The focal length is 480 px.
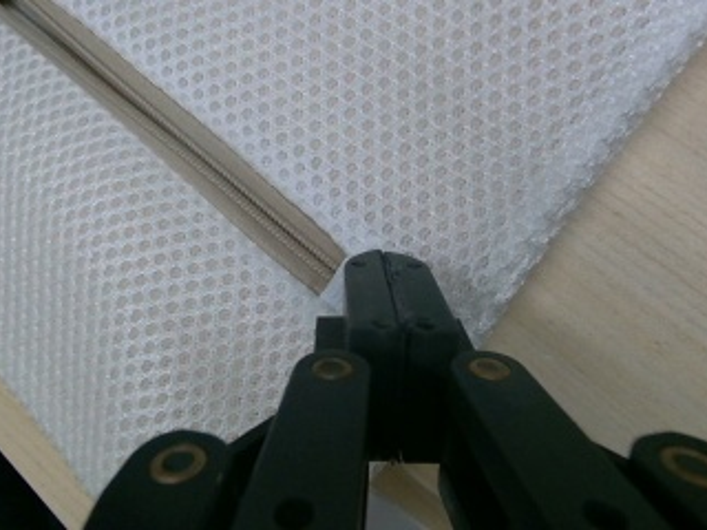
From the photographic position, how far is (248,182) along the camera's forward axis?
0.400 ft

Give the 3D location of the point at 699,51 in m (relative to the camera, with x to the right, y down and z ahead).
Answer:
(0.074, -0.046, 0.105)

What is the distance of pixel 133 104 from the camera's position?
5.16 inches

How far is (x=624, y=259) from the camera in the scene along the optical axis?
10.5cm

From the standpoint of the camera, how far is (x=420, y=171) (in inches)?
4.51

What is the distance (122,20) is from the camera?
0.429ft

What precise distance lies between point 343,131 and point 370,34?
25 millimetres

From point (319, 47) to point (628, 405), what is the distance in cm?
11.0

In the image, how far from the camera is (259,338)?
0.118m

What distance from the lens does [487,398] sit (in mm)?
62

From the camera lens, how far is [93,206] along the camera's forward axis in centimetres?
12.9

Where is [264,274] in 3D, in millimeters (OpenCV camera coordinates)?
(-22, 2, 119)

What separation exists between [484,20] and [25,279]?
139 mm

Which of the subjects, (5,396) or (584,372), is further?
(5,396)

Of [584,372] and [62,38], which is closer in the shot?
[584,372]

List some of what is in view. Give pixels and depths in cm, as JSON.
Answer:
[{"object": "zipper", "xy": [184, 142], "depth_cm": 12.6}]
